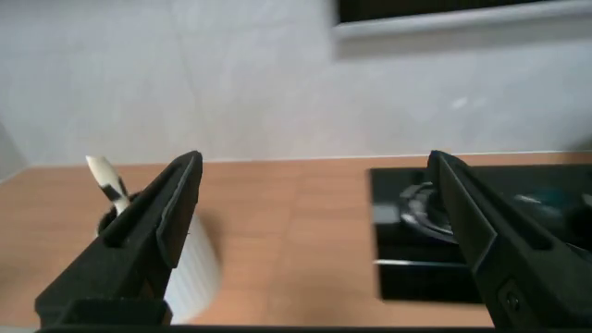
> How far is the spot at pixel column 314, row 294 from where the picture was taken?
It's 54.8 cm away.
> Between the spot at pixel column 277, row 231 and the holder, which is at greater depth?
The spot at pixel column 277, row 231 is the farther one.
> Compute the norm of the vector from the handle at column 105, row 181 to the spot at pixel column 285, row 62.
Straight line: 55.1 cm.
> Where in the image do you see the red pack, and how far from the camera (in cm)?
I don't see the red pack anywhere in the frame.
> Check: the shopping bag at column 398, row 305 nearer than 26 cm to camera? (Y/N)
This photo doesn't show any shopping bag.
